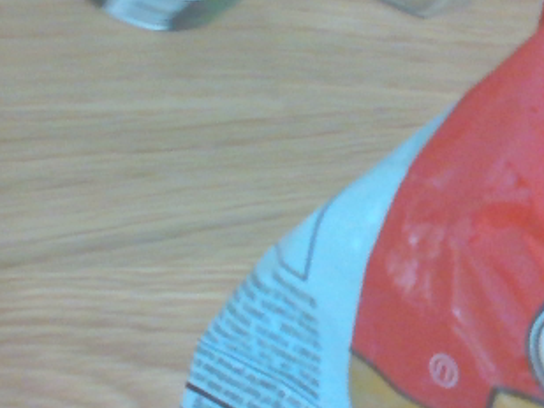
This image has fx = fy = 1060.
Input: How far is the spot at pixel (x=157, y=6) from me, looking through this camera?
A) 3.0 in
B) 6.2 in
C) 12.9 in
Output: C) 12.9 in
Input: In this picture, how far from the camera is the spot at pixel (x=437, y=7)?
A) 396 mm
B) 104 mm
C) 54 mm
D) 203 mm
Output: A) 396 mm
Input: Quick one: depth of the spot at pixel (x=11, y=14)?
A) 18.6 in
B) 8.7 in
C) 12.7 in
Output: C) 12.7 in
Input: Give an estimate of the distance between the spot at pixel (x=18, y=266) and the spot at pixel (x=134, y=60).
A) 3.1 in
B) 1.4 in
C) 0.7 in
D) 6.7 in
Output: A) 3.1 in
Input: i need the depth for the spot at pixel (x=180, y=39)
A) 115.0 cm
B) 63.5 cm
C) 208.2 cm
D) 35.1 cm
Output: D) 35.1 cm
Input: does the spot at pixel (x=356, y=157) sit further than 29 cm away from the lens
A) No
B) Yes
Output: B) Yes
